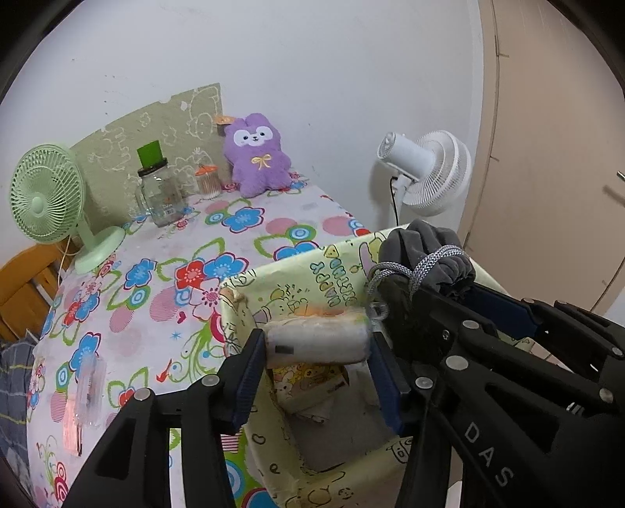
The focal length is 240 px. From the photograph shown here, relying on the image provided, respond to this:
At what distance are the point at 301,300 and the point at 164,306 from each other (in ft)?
0.69

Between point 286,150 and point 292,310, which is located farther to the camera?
point 286,150

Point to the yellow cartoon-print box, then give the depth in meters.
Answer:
(274, 281), 0.180 meters

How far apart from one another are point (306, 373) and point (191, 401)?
0.11 metres

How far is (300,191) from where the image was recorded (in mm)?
495

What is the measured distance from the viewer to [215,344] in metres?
0.24

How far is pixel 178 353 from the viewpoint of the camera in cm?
22.9

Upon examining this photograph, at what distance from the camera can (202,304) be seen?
0.922ft

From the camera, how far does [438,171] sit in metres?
0.56

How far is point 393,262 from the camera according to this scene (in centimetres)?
13.2

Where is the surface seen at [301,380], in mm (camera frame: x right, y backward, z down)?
(-10, -158, 76)

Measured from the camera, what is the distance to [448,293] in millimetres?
111

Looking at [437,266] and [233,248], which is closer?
[437,266]

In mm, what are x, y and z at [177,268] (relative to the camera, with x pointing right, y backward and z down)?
(-219, -339, -8)

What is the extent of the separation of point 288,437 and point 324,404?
4.1 cm

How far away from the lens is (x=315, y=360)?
0.344 ft

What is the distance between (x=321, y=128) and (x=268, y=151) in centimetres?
22.6
